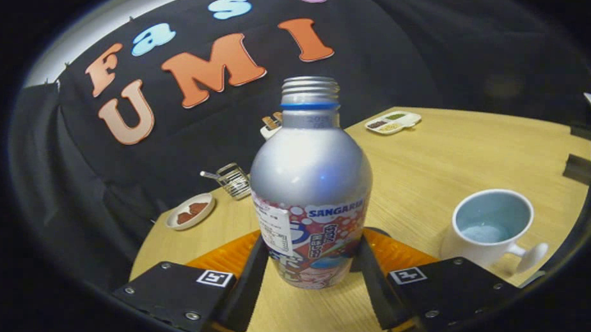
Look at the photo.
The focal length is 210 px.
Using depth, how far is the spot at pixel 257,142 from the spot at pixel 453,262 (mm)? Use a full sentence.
The spot at pixel 453,262 lies at a distance from the spot at pixel 257,142 of about 680 mm.
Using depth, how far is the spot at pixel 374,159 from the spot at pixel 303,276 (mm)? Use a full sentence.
The spot at pixel 303,276 lies at a distance from the spot at pixel 374,159 of about 332 mm.
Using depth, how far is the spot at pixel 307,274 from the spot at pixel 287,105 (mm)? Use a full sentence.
The spot at pixel 287,105 lies at a distance from the spot at pixel 307,274 of about 111 mm.
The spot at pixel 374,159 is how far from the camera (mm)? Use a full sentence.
The spot at pixel 374,159 has a depth from the camera of 395 mm.
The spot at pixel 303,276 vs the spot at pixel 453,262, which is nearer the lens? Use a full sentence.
Comparing the spot at pixel 303,276 and the spot at pixel 453,262, the smaller distance from the camera belongs to the spot at pixel 453,262.
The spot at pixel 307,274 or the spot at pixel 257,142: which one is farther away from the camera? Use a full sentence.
Of the spot at pixel 307,274 and the spot at pixel 257,142, the one with the larger depth is the spot at pixel 257,142.
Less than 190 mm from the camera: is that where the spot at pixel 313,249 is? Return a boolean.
True
